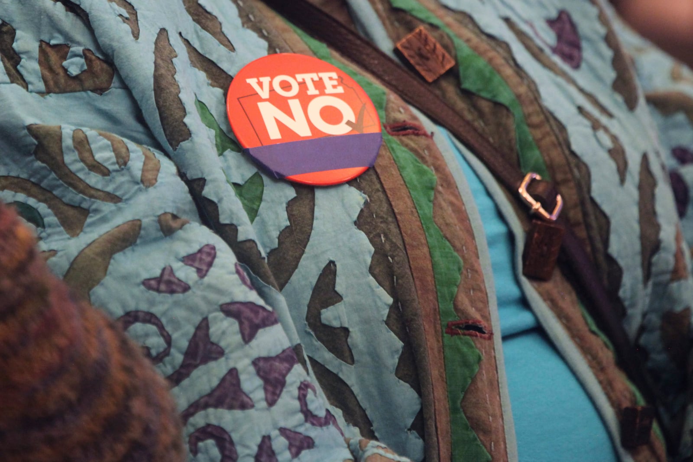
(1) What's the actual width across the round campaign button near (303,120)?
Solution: I'd put it at 5.6 centimeters.
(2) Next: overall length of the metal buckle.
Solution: It's about 2.1 centimeters long.
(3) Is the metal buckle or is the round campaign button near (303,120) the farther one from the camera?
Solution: The metal buckle, I'd say.
